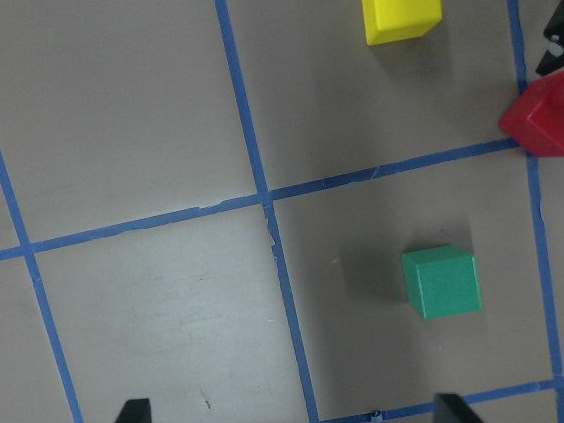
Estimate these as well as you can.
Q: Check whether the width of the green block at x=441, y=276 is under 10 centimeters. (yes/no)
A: Yes
